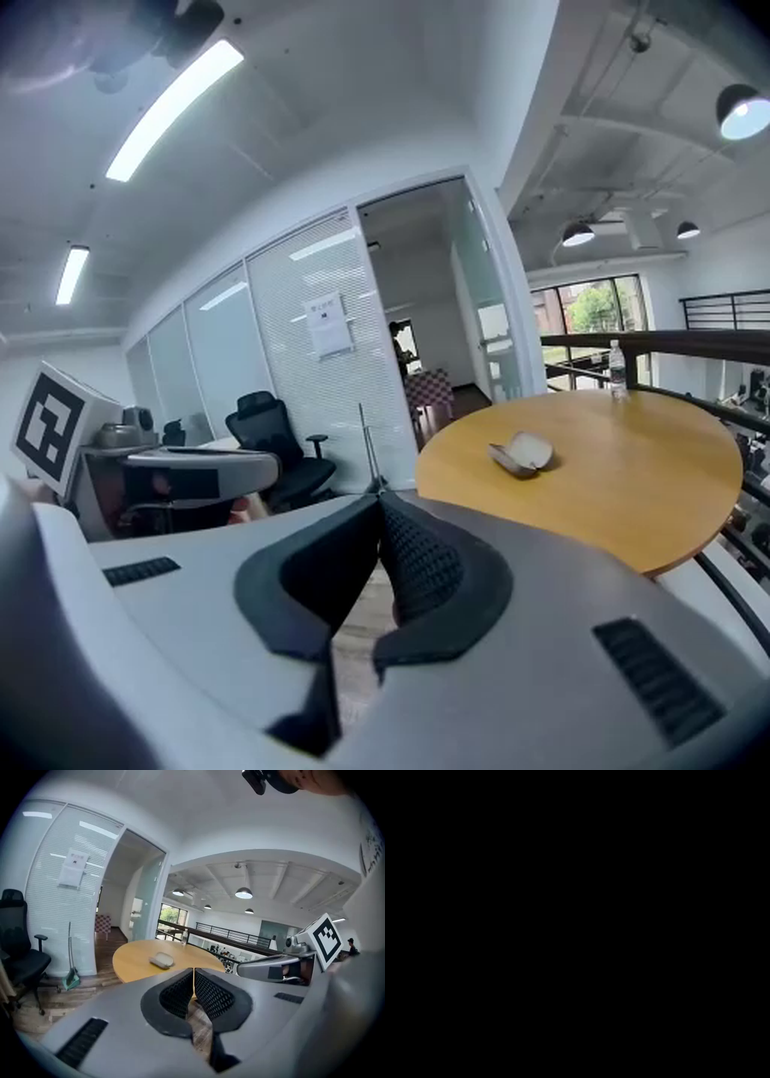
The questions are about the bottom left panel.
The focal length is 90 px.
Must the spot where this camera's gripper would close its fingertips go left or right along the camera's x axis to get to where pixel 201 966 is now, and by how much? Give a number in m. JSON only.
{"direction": "right", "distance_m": 0.060}

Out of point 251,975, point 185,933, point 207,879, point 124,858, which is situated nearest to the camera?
point 251,975

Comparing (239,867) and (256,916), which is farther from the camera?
(256,916)

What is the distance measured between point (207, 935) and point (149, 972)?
830 mm

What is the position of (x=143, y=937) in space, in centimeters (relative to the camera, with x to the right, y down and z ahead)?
(-93.2, 27.3, 159.5)

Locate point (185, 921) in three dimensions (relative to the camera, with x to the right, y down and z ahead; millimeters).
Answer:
(-598, -151, 7077)

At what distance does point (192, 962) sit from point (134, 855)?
4191 mm

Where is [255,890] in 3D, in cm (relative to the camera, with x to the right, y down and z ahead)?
(352.0, -188.7, 441.0)

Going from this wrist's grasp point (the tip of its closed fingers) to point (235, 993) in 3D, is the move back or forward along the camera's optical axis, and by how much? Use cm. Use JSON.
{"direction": "back", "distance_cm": 6.1}

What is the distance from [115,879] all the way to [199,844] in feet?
11.963

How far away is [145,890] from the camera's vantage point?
1.751 metres

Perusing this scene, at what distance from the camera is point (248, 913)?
5552 millimetres

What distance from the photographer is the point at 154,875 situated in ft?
5.288

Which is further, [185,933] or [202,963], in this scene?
[185,933]

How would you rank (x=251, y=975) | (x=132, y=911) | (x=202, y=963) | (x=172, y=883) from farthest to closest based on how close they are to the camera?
(x=172, y=883)
(x=132, y=911)
(x=202, y=963)
(x=251, y=975)

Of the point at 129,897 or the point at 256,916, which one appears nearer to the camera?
the point at 129,897

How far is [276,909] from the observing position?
4.421 m

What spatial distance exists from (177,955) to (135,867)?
172.34 inches

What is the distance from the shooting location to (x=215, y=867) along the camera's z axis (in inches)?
135.08

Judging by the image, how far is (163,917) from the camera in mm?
5583

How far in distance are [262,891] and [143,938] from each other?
596.6 centimetres

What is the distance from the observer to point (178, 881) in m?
4.852

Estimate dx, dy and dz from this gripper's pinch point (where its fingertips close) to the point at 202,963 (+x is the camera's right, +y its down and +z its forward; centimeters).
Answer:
(7.6, 31.3, 67.5)

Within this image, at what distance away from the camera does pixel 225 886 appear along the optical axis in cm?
472.6

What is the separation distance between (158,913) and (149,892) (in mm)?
457

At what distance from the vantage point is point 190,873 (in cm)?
409.2

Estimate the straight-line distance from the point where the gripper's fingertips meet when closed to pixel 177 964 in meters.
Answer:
0.643
